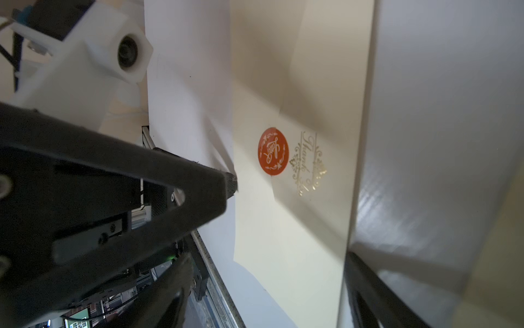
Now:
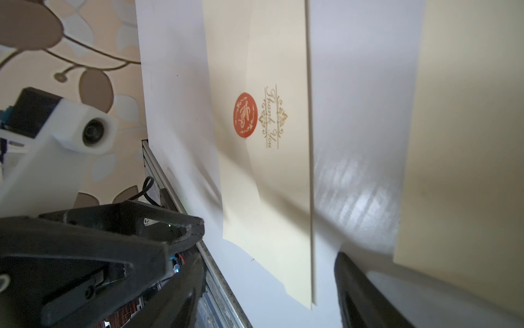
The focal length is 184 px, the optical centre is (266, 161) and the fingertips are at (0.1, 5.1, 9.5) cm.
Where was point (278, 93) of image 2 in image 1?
[317, 142]
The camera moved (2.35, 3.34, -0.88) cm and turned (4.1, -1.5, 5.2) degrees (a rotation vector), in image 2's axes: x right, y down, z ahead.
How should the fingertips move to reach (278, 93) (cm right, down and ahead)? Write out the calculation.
Same point in image 1: (317, 142)
Lens distortion: small
Corrected for the turn = (317, 142) rotated by (-4.1, 1.5, -5.2) degrees = (321, 150)
Disparity in y = 150 - 93 = 57 px
Pixels from centre = 150 - 161 = -11 px
Depth = (focal length * move down - pixels from centre * move ahead) / disparity = (184 * 3.34 - (-11) * (-0.88)) / 57 = (614.56 - 9.68) / 57 = 604.88 / 57 = 10.6 cm
Right of the camera ~ 0.7 cm
Down from the camera ~ -3.7 cm
Offset = (right, down, depth) - fingertips = (0.7, -3.7, 10.6) - (0.1, 5.1, 9.5) = (0.6, -8.8, 1.1) cm
If I closed now, would that point be between the fingertips? no
